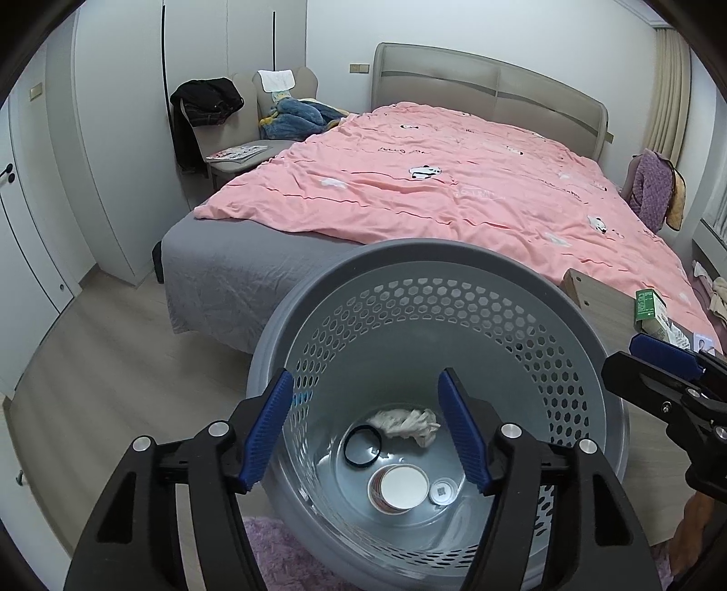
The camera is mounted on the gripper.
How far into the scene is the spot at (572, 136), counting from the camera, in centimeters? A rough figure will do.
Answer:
134
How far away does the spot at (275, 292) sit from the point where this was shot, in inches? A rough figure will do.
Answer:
19
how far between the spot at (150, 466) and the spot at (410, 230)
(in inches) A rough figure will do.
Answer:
20
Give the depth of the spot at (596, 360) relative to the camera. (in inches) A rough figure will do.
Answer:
7
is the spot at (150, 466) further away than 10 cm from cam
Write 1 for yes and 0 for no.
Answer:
0
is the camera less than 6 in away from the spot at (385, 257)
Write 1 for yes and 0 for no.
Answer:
0
